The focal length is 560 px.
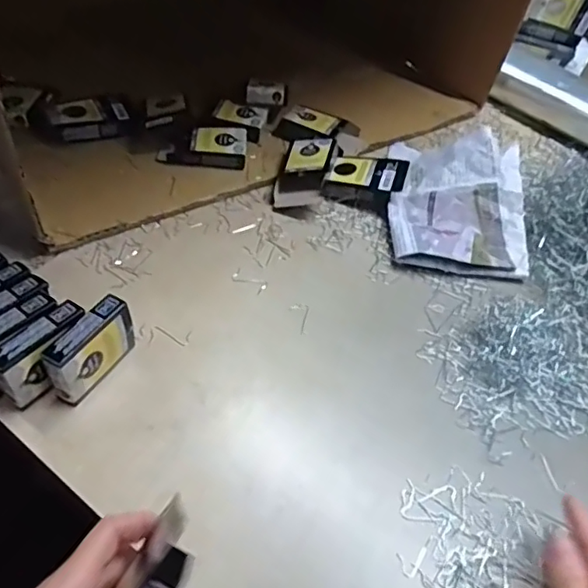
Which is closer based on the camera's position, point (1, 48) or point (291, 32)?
point (1, 48)

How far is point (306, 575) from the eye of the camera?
0.37 m

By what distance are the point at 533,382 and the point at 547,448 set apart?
2.28 inches

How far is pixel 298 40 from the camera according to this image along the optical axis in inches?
34.20

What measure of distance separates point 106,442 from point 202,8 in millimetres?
590

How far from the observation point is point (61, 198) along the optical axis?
599mm

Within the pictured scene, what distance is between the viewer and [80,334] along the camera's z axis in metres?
0.41

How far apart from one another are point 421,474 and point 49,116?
1.783 ft

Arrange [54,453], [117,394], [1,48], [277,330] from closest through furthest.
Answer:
[54,453] → [117,394] → [277,330] → [1,48]

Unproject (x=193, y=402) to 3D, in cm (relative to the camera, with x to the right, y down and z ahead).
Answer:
(-8.1, 8.8, 45.0)

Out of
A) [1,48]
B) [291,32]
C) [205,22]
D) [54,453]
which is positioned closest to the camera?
[54,453]

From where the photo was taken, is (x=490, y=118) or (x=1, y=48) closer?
(x=1, y=48)

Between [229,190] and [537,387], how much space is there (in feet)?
1.22

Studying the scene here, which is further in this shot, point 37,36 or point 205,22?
point 205,22

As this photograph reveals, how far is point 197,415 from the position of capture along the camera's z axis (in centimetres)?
44.2

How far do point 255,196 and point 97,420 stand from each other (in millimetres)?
305

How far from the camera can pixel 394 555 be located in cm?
38.3

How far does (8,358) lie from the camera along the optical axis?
15.54 inches

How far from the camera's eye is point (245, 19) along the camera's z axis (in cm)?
79.4

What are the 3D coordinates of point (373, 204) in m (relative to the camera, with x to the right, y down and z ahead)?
(0.088, -0.099, 0.618)

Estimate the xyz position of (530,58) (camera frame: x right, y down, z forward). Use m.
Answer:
(0.346, -0.345, 0.816)

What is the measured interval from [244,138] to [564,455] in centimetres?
45.4

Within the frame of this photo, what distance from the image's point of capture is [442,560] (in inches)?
15.14
